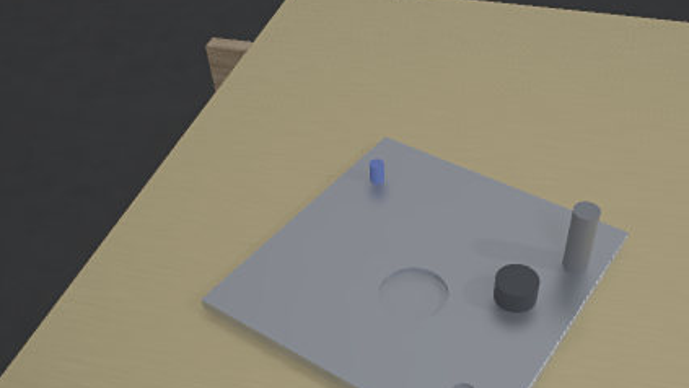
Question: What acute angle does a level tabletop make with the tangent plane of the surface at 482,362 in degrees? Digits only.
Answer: 0

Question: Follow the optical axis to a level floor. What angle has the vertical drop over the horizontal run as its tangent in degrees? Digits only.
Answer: 40

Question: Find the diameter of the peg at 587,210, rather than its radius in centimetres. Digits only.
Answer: 1.5

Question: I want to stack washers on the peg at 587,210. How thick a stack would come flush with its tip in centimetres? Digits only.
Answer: 4.3

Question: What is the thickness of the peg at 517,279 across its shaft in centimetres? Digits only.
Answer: 2.5

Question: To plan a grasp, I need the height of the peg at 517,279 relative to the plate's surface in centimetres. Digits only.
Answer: 1.4

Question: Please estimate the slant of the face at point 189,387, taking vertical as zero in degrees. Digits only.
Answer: 90

